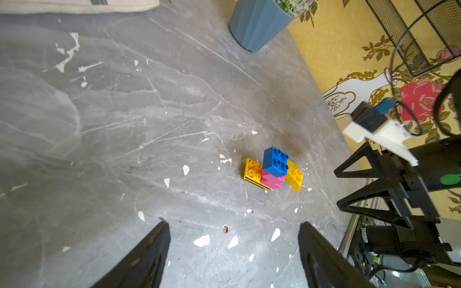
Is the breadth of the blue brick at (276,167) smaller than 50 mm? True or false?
True.
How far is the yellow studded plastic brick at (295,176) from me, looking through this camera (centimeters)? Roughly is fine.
33 cm.
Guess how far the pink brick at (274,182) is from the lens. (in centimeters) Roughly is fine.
26 cm.
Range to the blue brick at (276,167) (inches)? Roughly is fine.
9 in.
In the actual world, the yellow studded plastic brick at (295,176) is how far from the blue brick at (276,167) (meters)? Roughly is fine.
0.13 m.
